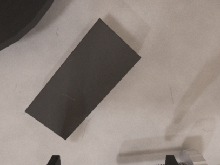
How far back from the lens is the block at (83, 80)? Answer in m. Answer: 0.089 meters
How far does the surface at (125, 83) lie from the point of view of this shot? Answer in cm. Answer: 10.6 centimeters
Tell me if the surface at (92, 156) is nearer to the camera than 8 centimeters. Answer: No
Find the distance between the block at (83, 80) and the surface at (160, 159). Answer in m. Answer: 0.098 meters
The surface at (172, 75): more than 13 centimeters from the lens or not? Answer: No
